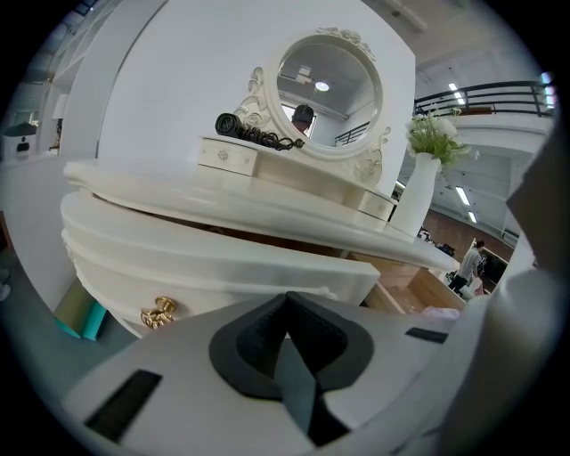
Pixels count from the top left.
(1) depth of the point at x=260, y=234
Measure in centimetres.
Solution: 12.7 centimetres
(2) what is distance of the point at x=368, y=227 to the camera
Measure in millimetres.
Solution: 142 millimetres
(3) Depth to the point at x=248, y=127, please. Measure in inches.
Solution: 13.8 inches
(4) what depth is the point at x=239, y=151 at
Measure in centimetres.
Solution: 32.9 centimetres
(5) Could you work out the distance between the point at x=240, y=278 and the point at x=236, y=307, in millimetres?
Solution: 23 millimetres
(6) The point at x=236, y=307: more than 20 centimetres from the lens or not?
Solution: no
